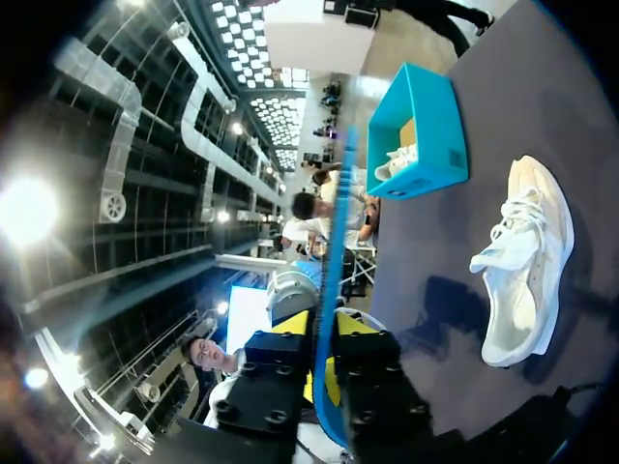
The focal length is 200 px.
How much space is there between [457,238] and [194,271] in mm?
6646

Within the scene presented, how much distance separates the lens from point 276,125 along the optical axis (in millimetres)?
6988

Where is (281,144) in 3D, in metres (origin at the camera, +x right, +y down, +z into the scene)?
(-1.637, -3.704, 7.376)

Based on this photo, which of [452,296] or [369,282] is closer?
[452,296]

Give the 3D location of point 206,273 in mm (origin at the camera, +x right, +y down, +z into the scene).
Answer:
(-4005, 1214, 6105)

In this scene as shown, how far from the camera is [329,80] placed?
5586mm

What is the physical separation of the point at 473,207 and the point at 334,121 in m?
7.635

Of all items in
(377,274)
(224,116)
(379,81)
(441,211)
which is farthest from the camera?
(224,116)

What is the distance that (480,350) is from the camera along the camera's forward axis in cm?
25.6

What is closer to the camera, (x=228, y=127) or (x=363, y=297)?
(x=363, y=297)

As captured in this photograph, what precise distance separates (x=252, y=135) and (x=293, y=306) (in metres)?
8.608

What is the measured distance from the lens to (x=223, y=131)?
19.474 feet

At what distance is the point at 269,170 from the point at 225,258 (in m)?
3.822

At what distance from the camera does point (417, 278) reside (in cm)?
55.7

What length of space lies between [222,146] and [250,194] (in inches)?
92.23

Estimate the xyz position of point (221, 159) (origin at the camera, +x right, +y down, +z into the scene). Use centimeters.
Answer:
(-347.1, -264.5, 594.0)

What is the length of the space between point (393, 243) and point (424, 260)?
0.236 meters

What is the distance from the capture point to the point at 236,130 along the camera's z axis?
637.0 centimetres

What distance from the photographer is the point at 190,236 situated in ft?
18.213

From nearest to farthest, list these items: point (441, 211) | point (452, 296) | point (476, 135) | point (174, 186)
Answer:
point (476, 135)
point (452, 296)
point (441, 211)
point (174, 186)

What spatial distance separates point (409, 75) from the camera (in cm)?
33.1

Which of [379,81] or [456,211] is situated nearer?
[456,211]

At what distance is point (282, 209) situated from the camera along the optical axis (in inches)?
313.56
